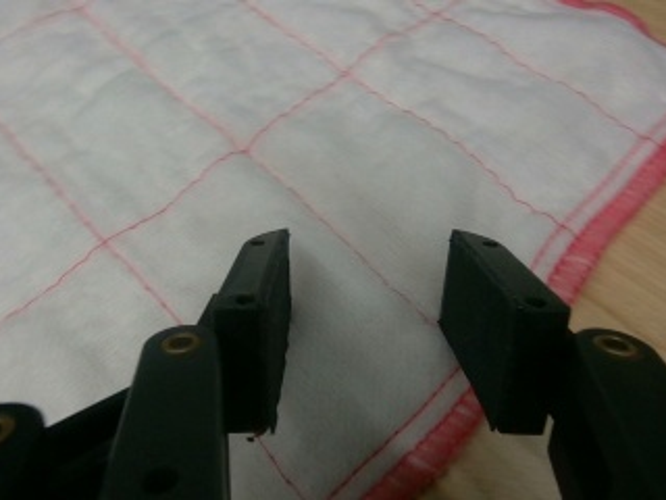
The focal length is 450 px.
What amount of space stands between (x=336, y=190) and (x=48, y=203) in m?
0.082

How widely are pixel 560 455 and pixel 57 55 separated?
0.609 feet

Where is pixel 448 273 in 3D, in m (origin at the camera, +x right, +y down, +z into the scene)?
(0.024, 0.005, 0.094)

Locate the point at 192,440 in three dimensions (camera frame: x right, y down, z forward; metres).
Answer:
(-0.015, 0.021, 0.048)

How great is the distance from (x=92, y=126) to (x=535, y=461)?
0.501 feet

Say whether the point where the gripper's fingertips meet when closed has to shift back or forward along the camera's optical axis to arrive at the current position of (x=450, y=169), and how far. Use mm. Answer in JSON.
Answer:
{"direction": "forward", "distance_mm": 22}

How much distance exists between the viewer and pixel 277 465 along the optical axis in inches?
3.80

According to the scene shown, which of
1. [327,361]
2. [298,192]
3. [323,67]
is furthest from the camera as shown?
[323,67]

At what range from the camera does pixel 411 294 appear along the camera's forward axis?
0.116 metres

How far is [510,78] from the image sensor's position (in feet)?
0.500

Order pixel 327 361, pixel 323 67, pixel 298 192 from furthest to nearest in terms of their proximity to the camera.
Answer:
pixel 323 67
pixel 298 192
pixel 327 361

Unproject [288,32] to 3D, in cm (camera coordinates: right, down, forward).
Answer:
(-1.6, -7.8, 16.2)

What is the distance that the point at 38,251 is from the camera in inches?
4.72

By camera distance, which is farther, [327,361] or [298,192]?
[298,192]

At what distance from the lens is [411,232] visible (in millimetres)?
124

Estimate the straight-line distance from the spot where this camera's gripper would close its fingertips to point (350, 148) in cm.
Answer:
4.5

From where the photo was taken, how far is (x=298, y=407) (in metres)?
0.102

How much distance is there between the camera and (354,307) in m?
0.114

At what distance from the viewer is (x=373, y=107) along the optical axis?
145 millimetres

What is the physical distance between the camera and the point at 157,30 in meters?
0.162

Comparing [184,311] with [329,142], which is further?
[329,142]

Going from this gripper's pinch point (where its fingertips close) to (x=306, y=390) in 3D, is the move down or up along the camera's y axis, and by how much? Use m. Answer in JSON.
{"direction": "down", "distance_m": 0.026}

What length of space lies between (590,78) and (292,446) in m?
0.149

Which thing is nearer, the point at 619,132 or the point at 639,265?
the point at 639,265

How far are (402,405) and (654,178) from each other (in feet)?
0.333

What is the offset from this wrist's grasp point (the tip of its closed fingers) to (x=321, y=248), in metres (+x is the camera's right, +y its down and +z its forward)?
(-0.010, -0.007, 0.009)

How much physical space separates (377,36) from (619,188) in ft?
0.307
